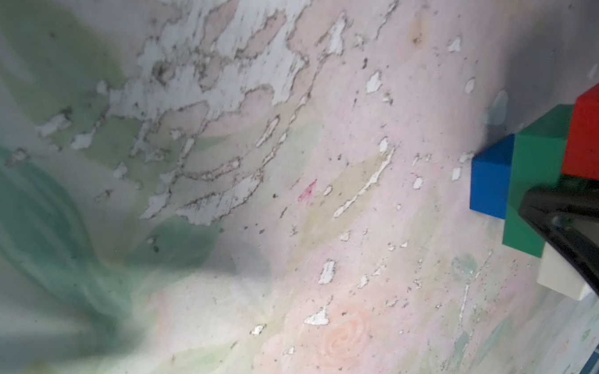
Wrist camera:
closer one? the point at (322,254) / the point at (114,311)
point at (114,311)
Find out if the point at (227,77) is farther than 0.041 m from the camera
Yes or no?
yes
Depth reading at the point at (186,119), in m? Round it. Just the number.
0.09
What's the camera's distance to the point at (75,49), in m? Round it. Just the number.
0.07
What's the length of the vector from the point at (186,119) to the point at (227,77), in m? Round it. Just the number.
0.02
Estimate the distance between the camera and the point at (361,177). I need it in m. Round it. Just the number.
0.14
